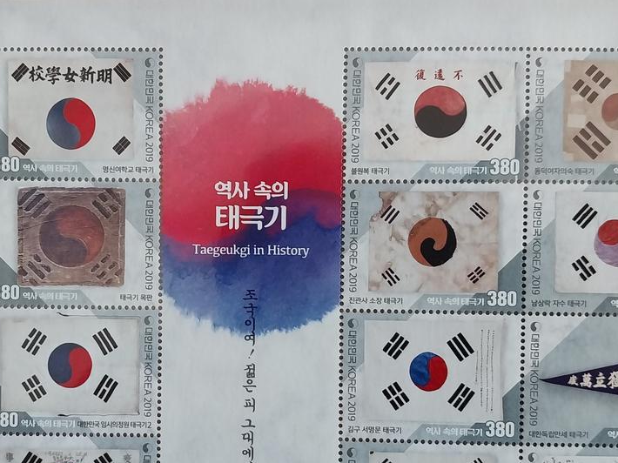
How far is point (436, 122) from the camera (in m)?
0.185
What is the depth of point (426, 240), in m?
0.186
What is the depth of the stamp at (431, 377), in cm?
18.8
